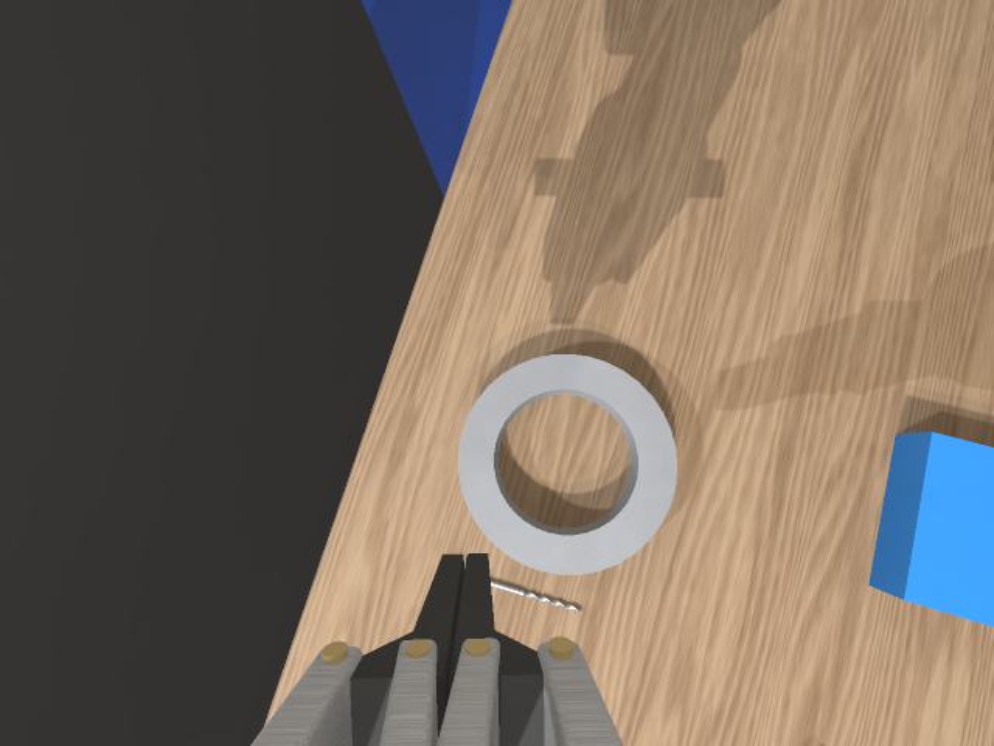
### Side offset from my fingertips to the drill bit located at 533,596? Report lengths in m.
About 0.029 meters to the right.

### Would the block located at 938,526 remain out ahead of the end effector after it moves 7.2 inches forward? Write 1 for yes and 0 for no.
0

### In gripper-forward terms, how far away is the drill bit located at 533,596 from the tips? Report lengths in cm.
Around 12.9 centimeters forward.

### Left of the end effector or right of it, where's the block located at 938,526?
Confirmed: right.

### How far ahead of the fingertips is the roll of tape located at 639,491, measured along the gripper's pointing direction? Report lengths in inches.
4.5 inches more.

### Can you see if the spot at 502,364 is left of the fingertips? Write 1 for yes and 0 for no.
0

